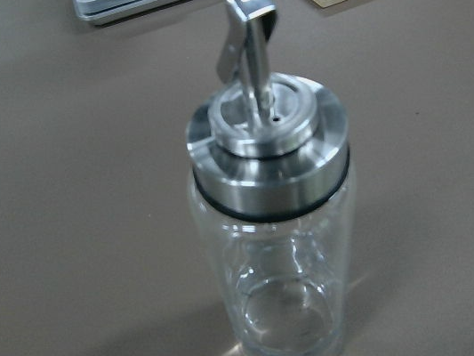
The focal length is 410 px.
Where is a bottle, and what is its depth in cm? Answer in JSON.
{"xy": [271, 186], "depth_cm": 11.6}
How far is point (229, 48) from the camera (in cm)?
11.0
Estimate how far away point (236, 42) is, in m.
0.106
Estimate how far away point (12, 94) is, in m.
0.445
